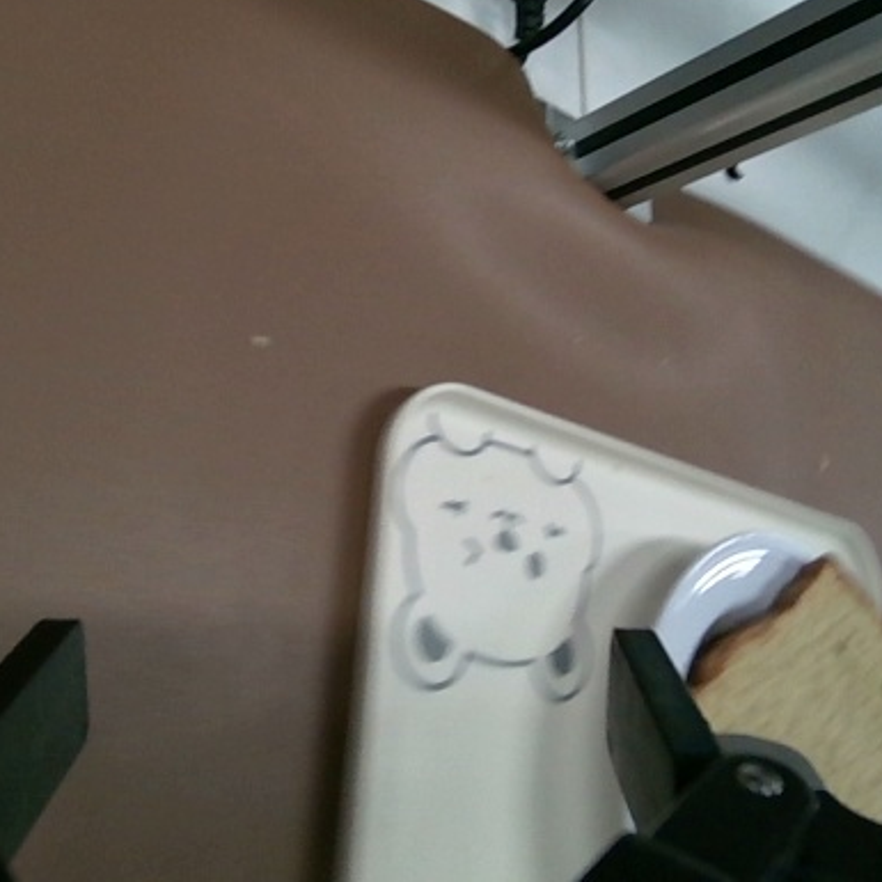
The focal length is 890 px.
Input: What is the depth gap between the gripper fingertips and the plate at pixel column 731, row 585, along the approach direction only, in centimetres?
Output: 22.6 centimetres or so.
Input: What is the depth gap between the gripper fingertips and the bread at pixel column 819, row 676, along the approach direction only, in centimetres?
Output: 21.9 centimetres or so.
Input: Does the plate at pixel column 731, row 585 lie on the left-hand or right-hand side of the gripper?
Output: Easy: right.
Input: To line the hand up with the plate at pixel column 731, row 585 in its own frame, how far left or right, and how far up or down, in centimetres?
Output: Go 15.5 centimetres right and 6.6 centimetres down.
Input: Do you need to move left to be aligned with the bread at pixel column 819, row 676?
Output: No
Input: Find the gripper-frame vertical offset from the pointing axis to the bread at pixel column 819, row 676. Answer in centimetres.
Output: Go 10.6 centimetres down.
